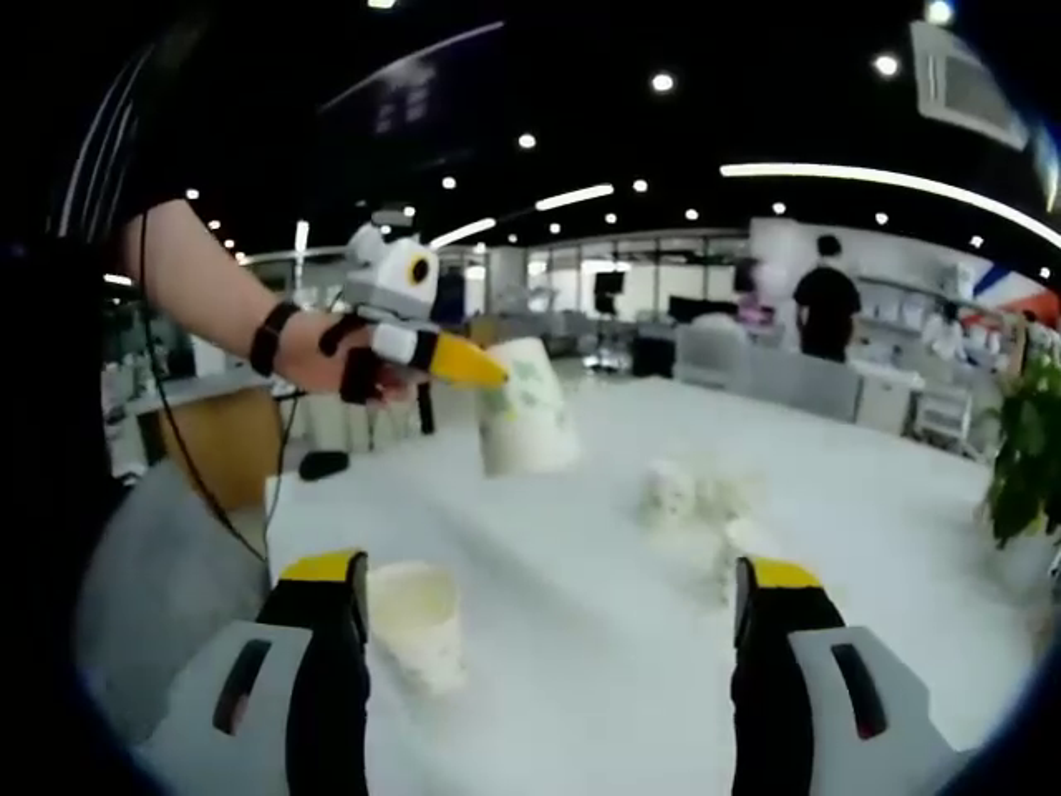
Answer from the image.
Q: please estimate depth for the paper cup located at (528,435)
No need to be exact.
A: around 0.23 metres
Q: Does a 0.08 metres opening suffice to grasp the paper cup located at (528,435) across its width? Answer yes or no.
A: yes
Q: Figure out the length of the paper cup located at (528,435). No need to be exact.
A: around 0.09 metres
